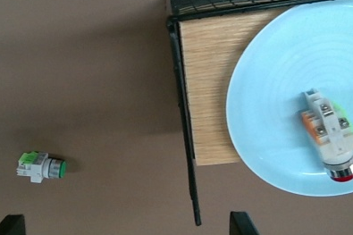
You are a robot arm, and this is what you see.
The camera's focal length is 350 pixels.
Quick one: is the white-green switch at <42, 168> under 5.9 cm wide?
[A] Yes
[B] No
[A] Yes

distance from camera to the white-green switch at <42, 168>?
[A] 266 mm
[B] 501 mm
[B] 501 mm

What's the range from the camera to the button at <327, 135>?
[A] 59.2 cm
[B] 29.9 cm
[B] 29.9 cm

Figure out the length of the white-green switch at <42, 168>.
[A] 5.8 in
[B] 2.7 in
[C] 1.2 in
[B] 2.7 in

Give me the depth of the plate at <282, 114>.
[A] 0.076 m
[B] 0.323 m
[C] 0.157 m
[B] 0.323 m

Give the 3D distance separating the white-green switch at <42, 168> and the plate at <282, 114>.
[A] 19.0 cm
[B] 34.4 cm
[B] 34.4 cm

